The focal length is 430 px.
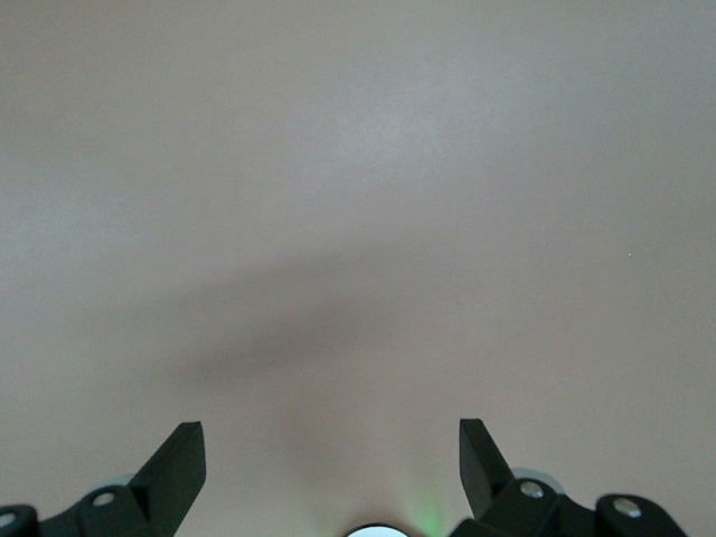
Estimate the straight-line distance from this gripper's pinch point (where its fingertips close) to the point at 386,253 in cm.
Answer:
46.6

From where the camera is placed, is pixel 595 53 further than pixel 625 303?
No

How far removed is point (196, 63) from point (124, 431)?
0.557 metres

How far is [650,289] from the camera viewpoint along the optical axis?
0.631m

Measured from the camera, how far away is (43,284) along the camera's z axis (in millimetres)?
625

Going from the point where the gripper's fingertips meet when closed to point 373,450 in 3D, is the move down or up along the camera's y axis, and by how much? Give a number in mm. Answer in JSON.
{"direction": "down", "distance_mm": 225}

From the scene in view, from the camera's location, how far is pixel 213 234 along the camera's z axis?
2.010 ft

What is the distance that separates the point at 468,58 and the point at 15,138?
2.035 ft

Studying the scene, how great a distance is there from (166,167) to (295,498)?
0.548 m

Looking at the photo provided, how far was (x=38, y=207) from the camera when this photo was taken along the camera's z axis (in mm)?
603

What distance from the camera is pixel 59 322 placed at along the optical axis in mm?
636

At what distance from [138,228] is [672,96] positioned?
29.78 inches

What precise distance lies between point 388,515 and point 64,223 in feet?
2.196

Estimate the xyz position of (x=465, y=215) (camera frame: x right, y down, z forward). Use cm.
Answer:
(14.7, -7.7, 60.8)

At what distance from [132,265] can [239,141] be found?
23.8cm

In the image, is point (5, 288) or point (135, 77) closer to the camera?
point (135, 77)

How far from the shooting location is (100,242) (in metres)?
0.614

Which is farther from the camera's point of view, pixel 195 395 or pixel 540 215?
pixel 195 395

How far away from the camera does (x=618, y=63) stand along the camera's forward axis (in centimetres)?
56.8

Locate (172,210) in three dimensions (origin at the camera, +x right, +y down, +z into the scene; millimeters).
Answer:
(-264, -83, 606)

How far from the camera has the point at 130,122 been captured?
1.906 ft

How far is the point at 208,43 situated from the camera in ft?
1.841

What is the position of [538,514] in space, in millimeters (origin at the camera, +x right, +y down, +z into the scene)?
(40, 54, 96)

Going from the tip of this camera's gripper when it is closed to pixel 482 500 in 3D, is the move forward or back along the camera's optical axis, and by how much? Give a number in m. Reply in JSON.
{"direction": "back", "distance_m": 0.042}

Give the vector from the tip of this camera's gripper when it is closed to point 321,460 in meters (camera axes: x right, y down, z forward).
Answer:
(-0.052, 0.242, 0.521)
